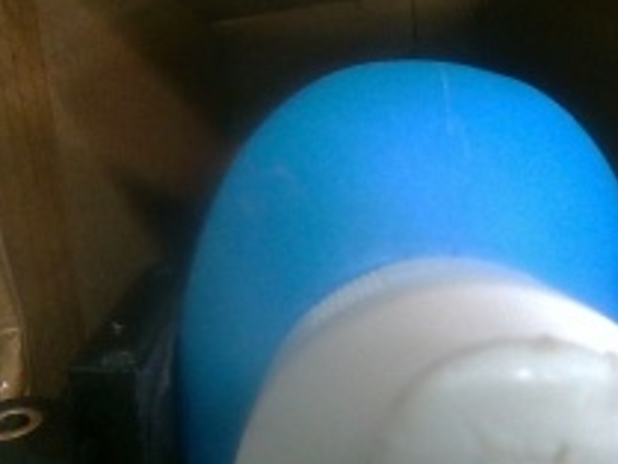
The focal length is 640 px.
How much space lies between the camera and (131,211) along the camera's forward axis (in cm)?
10.3

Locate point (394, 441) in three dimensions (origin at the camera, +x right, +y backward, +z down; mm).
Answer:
(7, -53, 18)

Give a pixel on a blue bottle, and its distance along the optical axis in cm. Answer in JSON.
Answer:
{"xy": [418, 211], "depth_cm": 7.4}

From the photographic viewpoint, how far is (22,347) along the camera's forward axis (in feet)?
0.219

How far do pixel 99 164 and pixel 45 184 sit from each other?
0.067ft

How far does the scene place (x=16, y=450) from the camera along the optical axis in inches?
2.51

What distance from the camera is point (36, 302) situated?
7.3 cm

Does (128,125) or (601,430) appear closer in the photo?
(601,430)

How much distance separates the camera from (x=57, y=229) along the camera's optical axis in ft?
0.306

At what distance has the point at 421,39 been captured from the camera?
22.3 centimetres

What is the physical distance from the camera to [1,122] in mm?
81

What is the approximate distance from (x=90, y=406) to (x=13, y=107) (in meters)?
0.040

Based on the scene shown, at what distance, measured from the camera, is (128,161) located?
0.410 ft

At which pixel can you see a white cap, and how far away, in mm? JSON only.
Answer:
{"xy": [471, 444], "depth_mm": 53}

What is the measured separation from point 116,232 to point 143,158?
43 mm

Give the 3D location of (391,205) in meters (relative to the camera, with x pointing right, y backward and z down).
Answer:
(0.010, -0.074, -0.003)

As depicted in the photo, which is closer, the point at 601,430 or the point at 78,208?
the point at 601,430

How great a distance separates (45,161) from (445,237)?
2.24 inches
